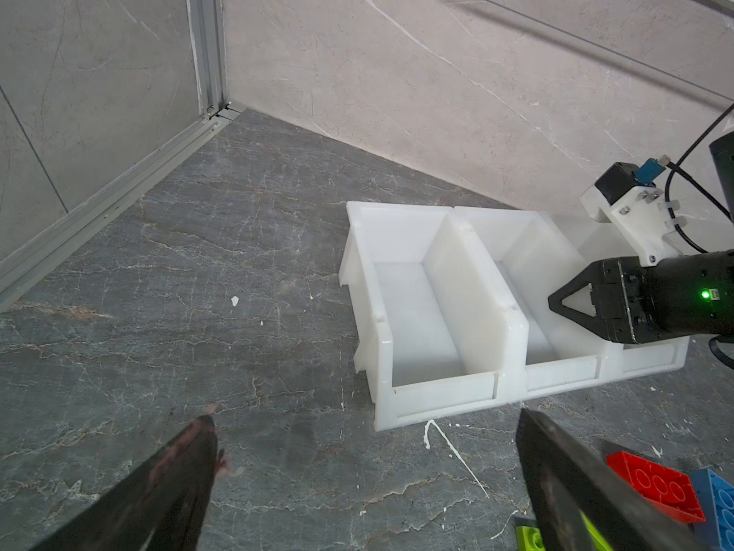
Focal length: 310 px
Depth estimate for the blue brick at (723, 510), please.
27.0 cm.
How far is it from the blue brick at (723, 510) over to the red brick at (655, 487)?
6.2 cm.
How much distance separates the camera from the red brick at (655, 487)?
26.8 cm.
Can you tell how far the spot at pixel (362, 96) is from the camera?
48.7 cm.
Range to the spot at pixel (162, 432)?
22.1 cm.
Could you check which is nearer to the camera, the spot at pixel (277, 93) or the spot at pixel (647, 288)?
The spot at pixel (647, 288).
